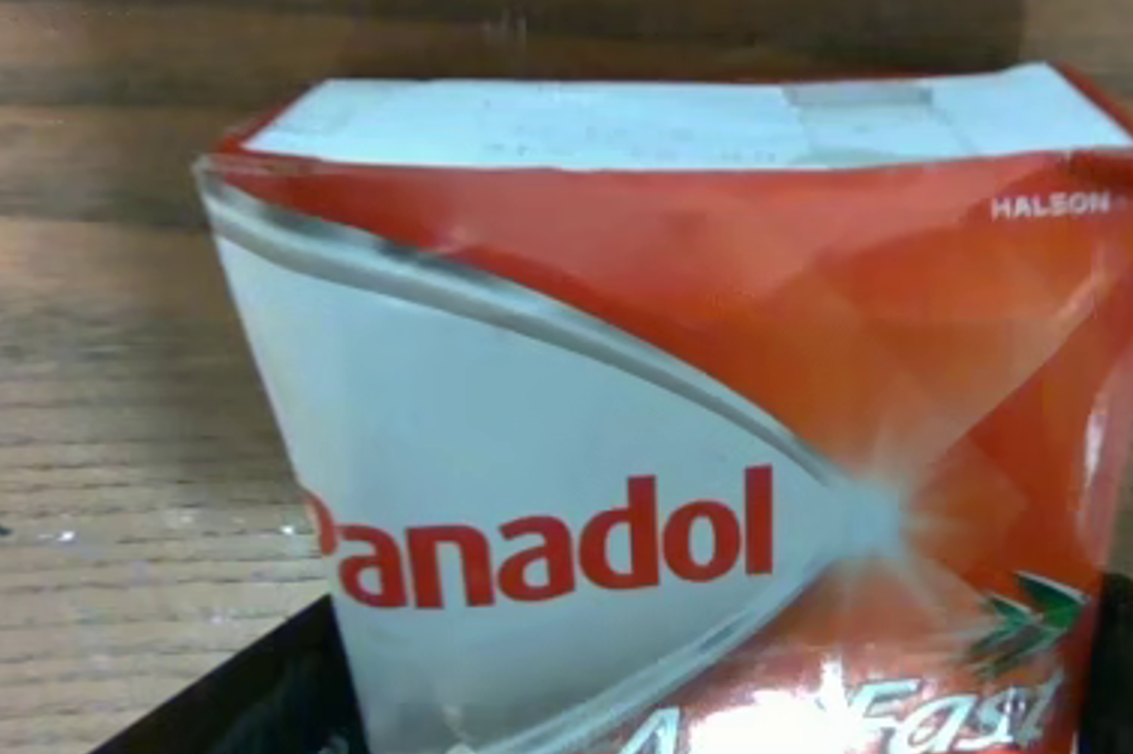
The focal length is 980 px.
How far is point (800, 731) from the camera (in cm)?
7.5
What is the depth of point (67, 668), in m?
0.114
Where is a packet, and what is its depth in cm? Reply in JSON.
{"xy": [701, 337], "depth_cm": 6.5}
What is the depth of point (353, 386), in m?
0.063
